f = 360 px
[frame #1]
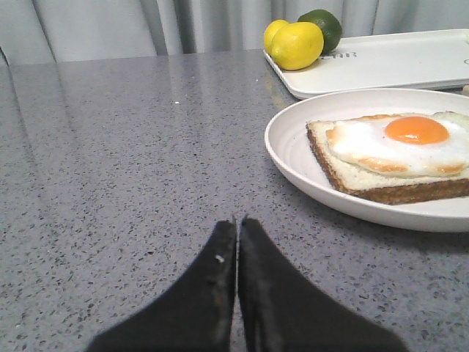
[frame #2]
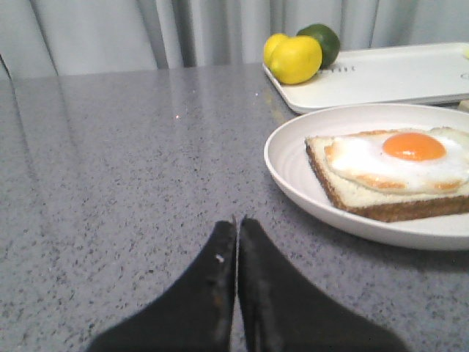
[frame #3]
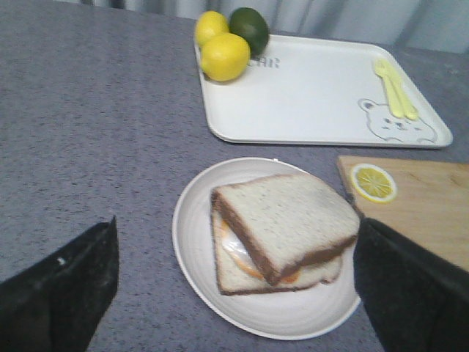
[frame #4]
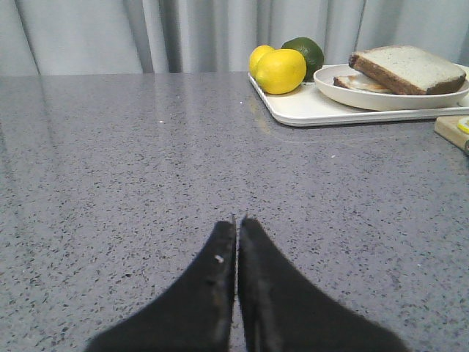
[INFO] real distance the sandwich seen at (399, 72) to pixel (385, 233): 284 millimeters.
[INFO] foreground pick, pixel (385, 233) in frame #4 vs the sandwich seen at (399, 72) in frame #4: Pixel (385, 233) in frame #4.
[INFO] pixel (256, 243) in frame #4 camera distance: 100 millimeters.
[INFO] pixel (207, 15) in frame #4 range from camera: 670 millimeters.
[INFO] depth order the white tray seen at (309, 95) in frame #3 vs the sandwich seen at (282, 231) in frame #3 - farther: The white tray.
